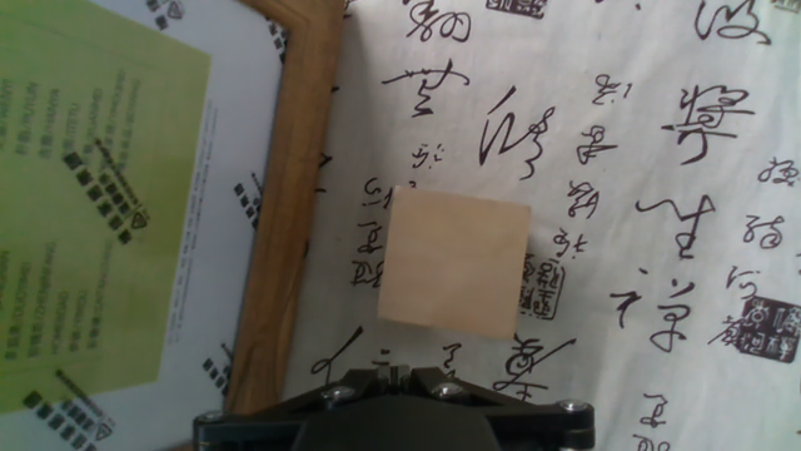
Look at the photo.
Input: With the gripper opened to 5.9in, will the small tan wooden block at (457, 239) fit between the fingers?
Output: yes
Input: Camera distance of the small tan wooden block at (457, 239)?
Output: 0.256m
